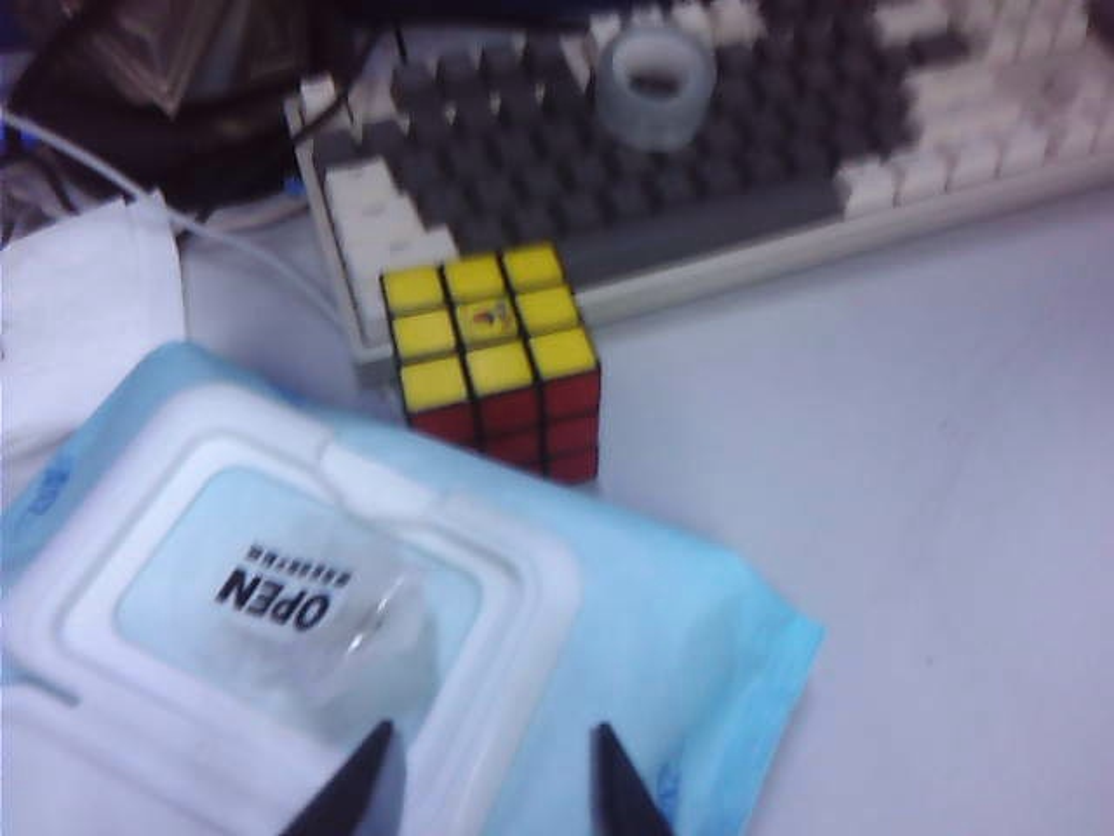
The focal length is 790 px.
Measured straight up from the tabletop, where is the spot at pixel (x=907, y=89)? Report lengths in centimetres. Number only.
4.1
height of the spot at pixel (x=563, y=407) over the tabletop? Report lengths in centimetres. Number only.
4.3
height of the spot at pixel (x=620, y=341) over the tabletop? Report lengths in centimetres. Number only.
0.0
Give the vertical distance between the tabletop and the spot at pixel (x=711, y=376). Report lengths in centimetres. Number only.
0.0
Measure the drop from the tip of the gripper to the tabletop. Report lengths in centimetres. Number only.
13.0
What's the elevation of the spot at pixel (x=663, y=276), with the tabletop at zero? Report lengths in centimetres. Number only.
2.1
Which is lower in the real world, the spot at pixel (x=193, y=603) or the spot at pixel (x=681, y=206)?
spot at pixel (x=681, y=206)
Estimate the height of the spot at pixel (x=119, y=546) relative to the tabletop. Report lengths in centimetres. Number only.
6.5
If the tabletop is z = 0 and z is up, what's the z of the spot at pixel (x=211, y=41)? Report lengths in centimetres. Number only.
5.7
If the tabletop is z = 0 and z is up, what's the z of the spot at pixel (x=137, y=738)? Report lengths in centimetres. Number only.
5.9
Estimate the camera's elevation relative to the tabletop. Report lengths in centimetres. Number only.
22.9
